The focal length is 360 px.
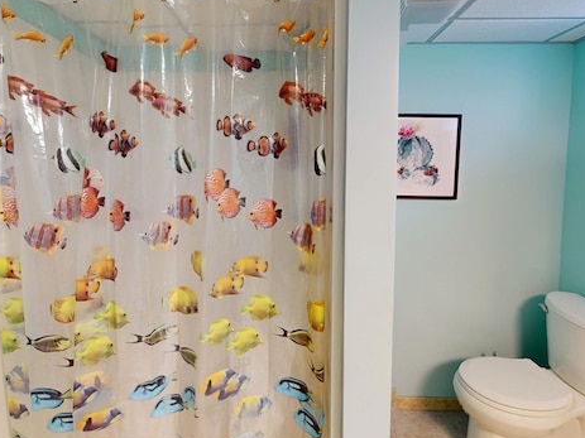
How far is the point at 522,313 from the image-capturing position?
2.11 m

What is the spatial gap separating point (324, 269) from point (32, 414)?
103 centimetres

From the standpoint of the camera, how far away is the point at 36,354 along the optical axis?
1.13 meters

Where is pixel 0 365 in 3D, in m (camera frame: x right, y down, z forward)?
(-0.93, 0.46, 1.16)

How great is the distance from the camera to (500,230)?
2.04 metres

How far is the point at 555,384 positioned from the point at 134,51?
7.10 feet

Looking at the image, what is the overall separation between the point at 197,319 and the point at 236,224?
0.33 m

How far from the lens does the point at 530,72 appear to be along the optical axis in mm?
1901

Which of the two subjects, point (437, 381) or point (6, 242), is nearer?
point (6, 242)

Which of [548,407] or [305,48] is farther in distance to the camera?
[548,407]

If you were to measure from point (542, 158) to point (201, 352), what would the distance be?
199cm

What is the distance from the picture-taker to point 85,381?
3.73 ft

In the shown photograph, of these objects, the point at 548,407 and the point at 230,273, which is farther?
the point at 548,407

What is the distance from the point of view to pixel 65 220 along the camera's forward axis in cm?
107

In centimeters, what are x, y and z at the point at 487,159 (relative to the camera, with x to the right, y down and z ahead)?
(107, -34, 198)

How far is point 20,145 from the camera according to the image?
104 cm

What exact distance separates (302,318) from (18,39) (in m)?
1.18

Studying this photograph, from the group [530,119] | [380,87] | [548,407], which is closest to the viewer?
[380,87]

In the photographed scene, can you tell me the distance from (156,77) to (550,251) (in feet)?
7.16

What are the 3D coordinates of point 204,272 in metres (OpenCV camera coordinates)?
(-0.27, 0.16, 1.10)

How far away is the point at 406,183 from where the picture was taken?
6.61 feet

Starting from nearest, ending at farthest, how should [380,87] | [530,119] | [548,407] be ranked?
1. [380,87]
2. [548,407]
3. [530,119]

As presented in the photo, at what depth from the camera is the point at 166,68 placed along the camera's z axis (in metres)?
1.01
